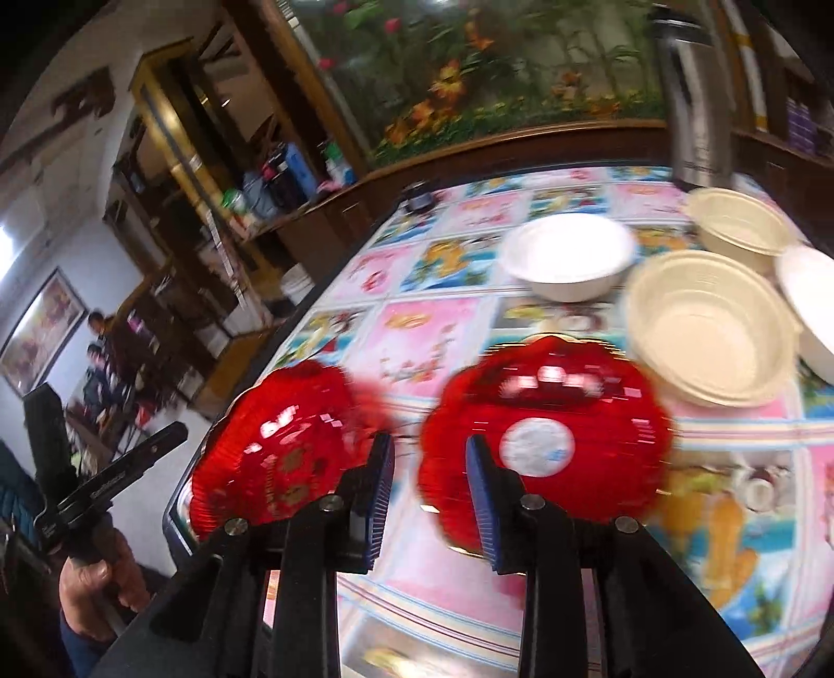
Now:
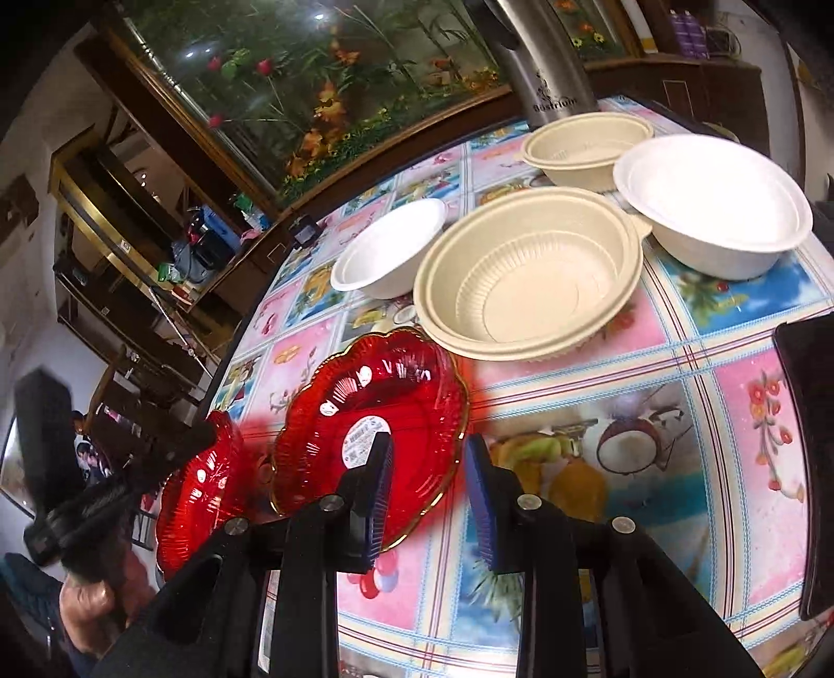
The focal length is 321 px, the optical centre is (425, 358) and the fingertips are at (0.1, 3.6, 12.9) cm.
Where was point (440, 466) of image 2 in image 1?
[644, 486]
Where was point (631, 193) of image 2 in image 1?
[790, 293]
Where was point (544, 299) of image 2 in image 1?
[709, 353]
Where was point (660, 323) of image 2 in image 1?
[784, 401]
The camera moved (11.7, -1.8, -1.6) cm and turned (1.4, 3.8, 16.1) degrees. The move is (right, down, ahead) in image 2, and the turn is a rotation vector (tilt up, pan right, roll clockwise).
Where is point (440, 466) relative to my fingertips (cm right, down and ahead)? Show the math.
Same point in image 1: (644, 486)
Lens distortion: too large to triangulate
Estimated depth ≈ 16.4 cm
Right of the camera ≈ 0.8 cm
Down from the camera ≈ 5.7 cm
From the fingertips = (right, down, depth) − fingertips = (0.8, 5.7, 16.4) − (0.1, 3.6, 12.9) = (0.7, 2.1, 3.5) cm
If I closed now, would that point be between the fingertips? no
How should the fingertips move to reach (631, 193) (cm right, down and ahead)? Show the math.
Same point in image 1: (790, 293)
Lens distortion: too large to triangulate
Estimated depth ≈ 15.0 cm
Right of the camera ≈ 12.8 cm
Down from the camera ≈ -10.3 cm
From the fingertips = (right, down, depth) − fingertips = (12.8, -10.3, 15.0) − (0.1, 3.6, 12.9) = (12.7, -13.9, 2.1) cm
If I closed now, would that point be between the fingertips? no
